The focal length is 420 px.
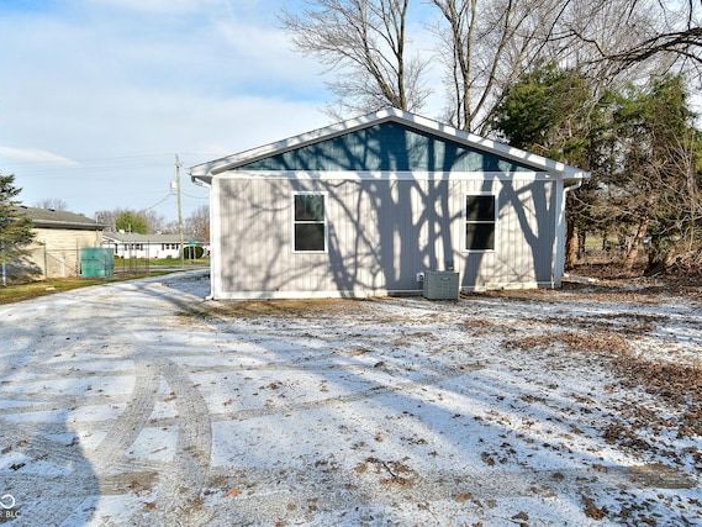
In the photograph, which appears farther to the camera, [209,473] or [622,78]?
[622,78]

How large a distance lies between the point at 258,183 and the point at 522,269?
253 inches

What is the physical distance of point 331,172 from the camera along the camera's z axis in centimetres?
925

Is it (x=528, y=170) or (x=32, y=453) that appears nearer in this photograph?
(x=32, y=453)

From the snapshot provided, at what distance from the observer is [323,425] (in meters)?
3.09

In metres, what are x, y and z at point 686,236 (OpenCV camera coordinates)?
(9.87, -0.80, 12.02)

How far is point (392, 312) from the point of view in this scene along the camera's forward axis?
759cm

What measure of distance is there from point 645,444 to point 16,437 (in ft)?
14.2

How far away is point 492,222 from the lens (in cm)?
962

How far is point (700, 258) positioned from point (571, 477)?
492 inches

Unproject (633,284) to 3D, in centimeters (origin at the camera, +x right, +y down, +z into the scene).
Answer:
(705, 52, 1023)

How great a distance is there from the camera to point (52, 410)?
3.55 meters

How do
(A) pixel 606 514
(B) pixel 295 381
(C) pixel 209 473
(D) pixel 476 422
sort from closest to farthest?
(A) pixel 606 514, (C) pixel 209 473, (D) pixel 476 422, (B) pixel 295 381

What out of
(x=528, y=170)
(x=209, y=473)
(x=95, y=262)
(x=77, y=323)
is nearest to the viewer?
(x=209, y=473)

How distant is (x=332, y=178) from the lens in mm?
9263

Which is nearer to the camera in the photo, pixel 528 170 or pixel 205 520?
pixel 205 520

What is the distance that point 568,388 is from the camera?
3634mm

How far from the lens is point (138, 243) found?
156ft

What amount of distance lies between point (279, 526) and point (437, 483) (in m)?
0.89

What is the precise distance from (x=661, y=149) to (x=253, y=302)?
12.8m

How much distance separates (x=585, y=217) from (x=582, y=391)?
12593 mm

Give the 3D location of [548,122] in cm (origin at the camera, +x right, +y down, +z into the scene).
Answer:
(662, -472, 1382)

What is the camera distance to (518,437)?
9.20 ft
